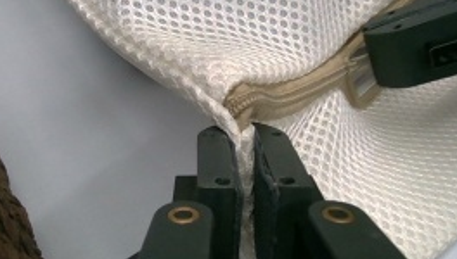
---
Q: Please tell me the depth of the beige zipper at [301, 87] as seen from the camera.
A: 12 centimeters
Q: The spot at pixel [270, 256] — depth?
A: 8 centimeters
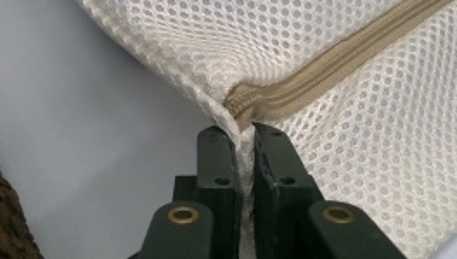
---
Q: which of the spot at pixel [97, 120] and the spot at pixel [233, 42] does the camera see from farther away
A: The spot at pixel [97, 120]
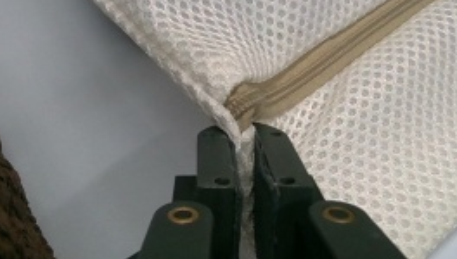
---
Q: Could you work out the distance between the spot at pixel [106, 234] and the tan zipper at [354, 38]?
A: 11 centimeters
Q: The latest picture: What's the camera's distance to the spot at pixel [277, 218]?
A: 7 centimeters
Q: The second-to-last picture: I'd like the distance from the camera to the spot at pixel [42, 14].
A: 17 centimeters
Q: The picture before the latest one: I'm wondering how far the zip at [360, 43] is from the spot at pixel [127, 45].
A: 8 centimeters
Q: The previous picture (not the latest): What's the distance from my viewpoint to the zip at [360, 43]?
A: 13 centimeters
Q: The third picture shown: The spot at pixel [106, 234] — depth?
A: 11 centimeters
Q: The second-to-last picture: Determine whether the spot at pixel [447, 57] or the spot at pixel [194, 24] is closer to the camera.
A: The spot at pixel [194, 24]
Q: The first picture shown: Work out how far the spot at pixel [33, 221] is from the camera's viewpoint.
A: 12 centimeters
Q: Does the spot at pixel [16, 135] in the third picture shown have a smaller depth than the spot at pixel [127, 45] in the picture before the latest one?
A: No
